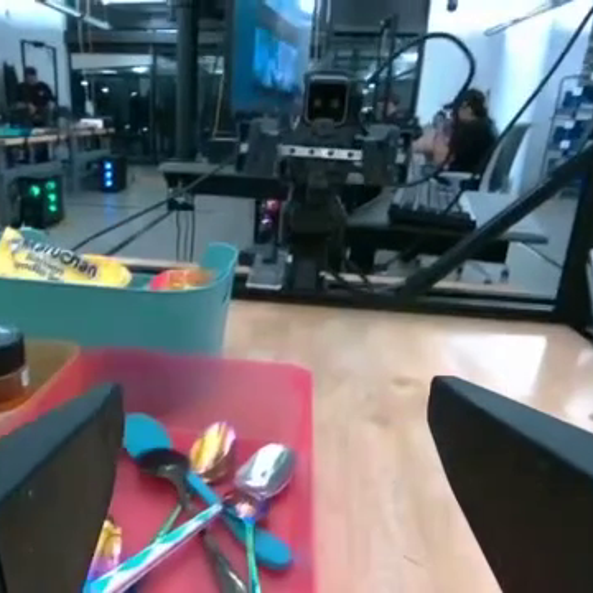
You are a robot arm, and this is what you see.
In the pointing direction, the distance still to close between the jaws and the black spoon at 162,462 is 21.8 centimeters.
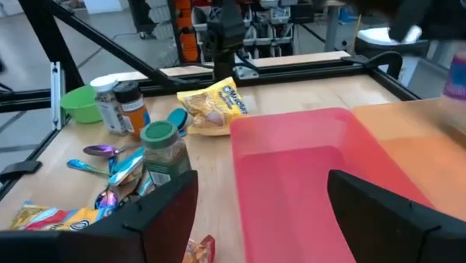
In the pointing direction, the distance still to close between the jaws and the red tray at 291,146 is 28.9 centimeters.
